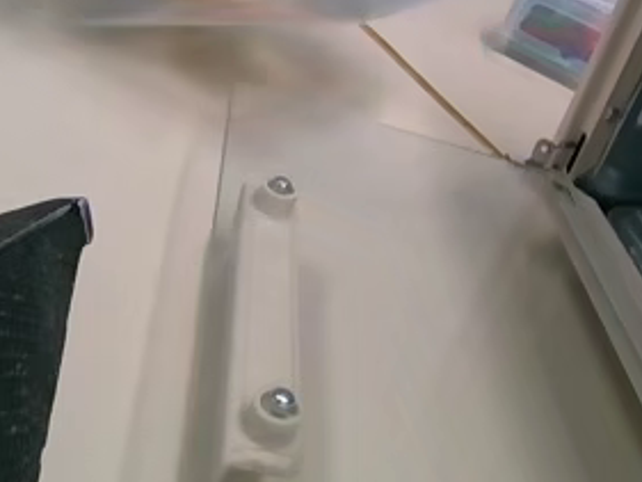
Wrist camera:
[request] What is the distance between the camera and the point at [400, 131] in cm?
[reply] 45.9 cm
[request] From this vantage point, how far off is the point at [14, 238] in cm?
[reply] 8.4 cm
[request] How far away from the viewer does the point at [225, 131] sit in cm?
[reply] 40.8 cm
